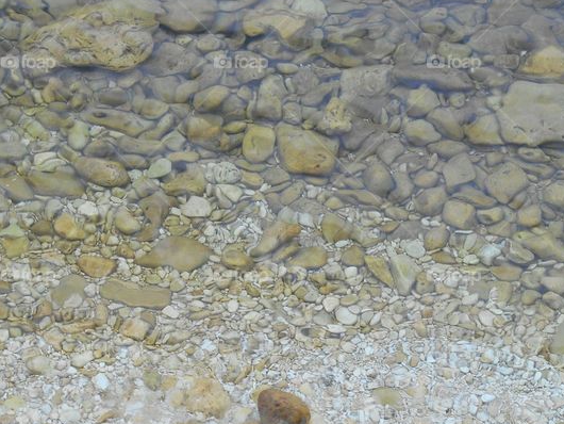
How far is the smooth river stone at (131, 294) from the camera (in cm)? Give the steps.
Endpoints: (99, 289), (171, 301)
Actual span ≈ 38.5 cm
Span in pixels = sqrt((171 - 99)^2 + (301 - 289)^2) = 73 px
Focal length ≈ 970 px
Distance = focal length * actual span / span in pixels = 970 * 38.5 / 73 = 511.6 cm
